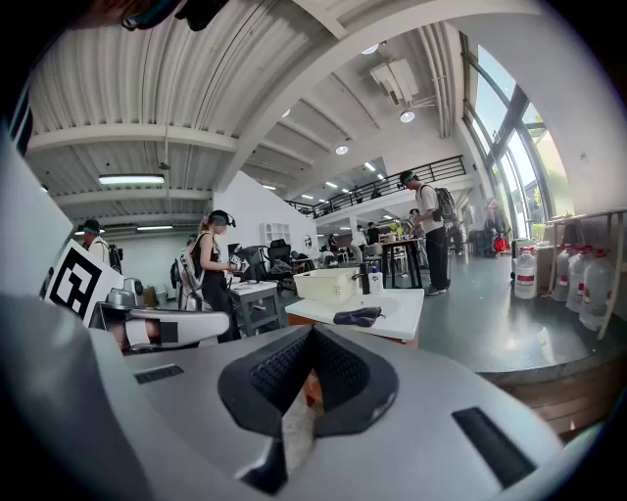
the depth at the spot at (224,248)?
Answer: It's 3.01 m away.
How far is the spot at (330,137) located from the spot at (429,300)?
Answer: It comes to 7.51 m.
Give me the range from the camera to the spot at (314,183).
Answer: It's about 7.74 m away.
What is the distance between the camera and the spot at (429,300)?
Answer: Close to 1.47 m.
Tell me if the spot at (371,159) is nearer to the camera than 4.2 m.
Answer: No.
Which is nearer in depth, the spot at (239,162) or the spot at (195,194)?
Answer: The spot at (239,162) is in front.
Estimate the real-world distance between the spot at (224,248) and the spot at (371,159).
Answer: The distance is about 6.67 m.
